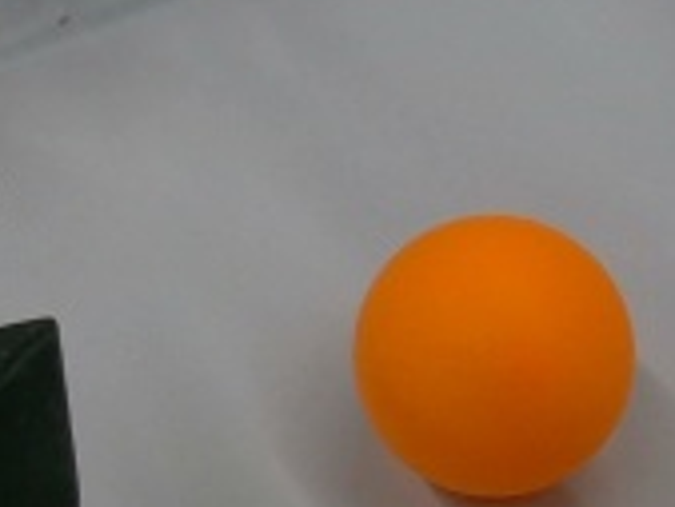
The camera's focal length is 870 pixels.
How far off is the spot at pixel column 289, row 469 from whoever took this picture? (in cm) The camera is 13.8 centimetres from the spot at pixel column 289, row 469.
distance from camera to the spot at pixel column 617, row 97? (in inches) It's roughly 7.3 inches from the lens.
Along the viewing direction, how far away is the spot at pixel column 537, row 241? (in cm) About 11.6 centimetres.
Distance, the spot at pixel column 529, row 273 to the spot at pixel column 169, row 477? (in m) approx 0.067 metres
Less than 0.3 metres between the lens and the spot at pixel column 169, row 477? Yes.
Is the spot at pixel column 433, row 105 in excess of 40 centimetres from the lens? No.
